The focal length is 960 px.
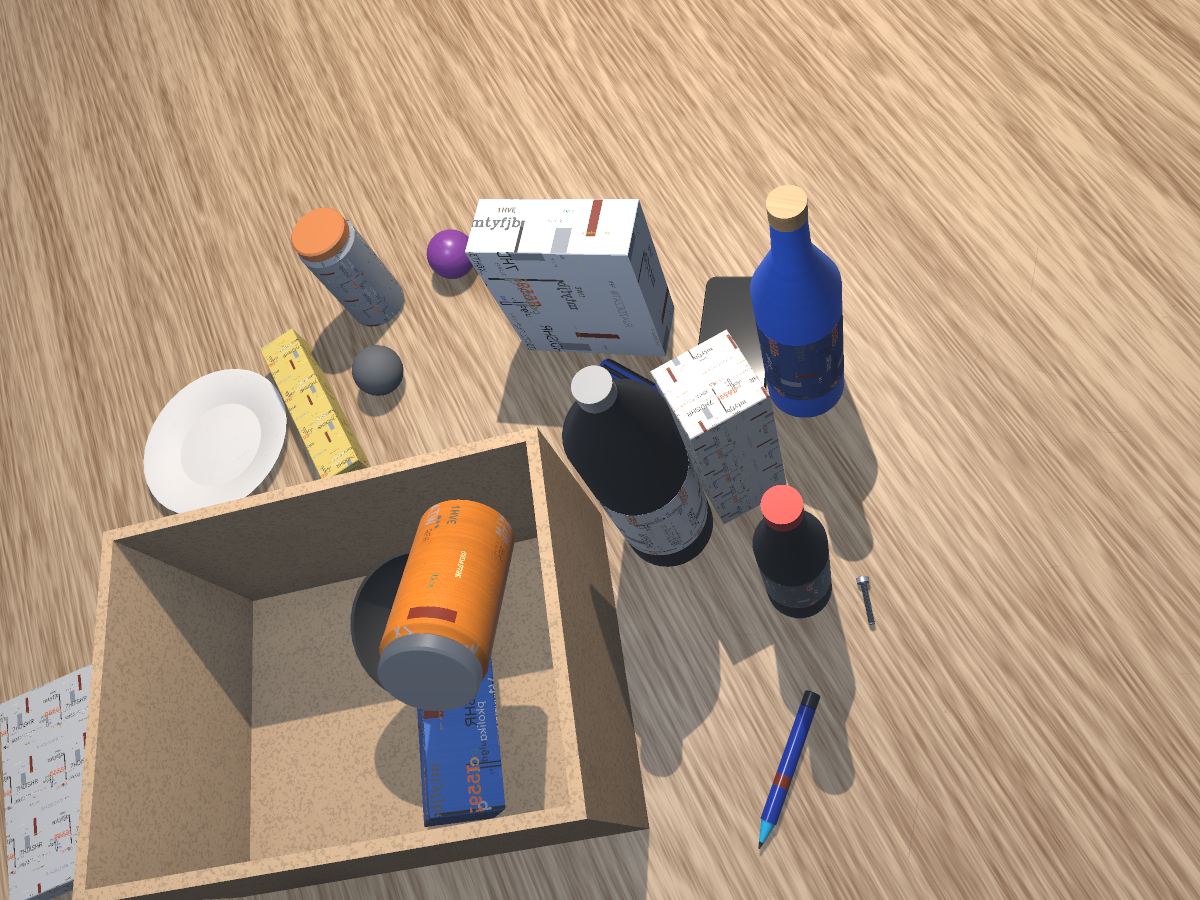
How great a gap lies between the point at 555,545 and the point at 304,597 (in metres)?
0.397

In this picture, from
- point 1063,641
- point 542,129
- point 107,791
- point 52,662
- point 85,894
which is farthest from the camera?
point 542,129

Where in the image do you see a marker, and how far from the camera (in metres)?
(788,764), 0.823 metres

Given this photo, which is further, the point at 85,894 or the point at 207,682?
the point at 207,682

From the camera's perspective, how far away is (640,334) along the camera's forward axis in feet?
3.234

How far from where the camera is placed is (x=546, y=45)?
4.081 ft

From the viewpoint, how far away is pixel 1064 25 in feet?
3.489

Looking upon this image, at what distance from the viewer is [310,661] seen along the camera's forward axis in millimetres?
982

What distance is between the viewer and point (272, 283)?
1.199 m

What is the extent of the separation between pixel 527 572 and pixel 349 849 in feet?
1.123

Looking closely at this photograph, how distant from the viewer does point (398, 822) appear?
0.896 metres

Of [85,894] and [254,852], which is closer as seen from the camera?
[85,894]

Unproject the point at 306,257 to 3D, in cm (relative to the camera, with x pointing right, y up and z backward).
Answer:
(-30.8, 20.2, -100.5)

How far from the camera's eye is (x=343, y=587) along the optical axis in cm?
100.6

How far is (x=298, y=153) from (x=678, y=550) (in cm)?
78.4

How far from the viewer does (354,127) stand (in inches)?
50.04

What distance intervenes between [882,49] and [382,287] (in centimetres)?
64.0

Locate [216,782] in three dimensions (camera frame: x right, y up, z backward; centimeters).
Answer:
(-35.9, -31.1, -89.5)
